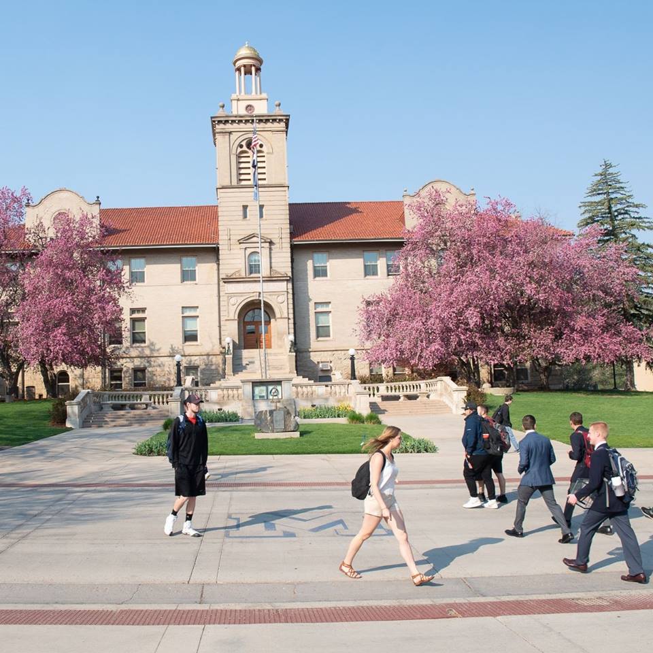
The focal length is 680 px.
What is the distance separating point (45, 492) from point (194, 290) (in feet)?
114

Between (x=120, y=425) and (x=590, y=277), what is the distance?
2668cm

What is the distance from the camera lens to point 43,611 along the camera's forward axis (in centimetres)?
668

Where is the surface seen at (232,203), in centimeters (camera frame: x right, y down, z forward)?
(-639, -843, 4641)

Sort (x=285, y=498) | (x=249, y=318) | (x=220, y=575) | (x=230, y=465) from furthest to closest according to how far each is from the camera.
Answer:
(x=249, y=318)
(x=230, y=465)
(x=285, y=498)
(x=220, y=575)

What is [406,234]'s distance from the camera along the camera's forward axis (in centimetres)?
4169

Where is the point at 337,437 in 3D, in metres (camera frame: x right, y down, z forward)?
(0.34, 3.59, 21.91)

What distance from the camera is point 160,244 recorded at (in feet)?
153

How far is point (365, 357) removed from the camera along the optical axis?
4300 centimetres

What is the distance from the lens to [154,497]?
42.2ft

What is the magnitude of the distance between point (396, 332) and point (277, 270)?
1125 cm

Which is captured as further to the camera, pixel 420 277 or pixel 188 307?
pixel 188 307

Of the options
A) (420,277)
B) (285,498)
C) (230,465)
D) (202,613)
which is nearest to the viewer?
(202,613)

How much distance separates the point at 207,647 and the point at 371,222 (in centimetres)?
4546

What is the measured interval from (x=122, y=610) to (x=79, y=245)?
35.7 metres

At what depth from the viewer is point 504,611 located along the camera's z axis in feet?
21.8

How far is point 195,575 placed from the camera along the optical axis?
7914 millimetres

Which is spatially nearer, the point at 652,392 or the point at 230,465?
the point at 230,465

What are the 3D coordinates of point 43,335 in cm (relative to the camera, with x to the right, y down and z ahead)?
(-1521, 46, 3656)

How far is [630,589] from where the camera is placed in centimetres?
733

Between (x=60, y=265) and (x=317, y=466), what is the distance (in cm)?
2673

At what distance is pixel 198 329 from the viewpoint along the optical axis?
47.0 m

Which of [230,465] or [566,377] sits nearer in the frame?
[230,465]
